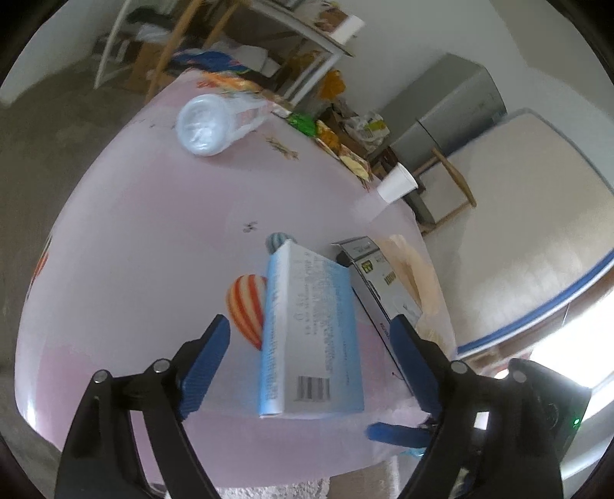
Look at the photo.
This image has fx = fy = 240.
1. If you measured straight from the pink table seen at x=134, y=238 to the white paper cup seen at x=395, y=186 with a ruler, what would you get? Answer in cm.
51.7 centimetres
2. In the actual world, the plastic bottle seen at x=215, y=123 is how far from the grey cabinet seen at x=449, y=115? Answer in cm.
207.9 centimetres
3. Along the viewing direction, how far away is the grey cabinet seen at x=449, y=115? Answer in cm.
143.3 centimetres
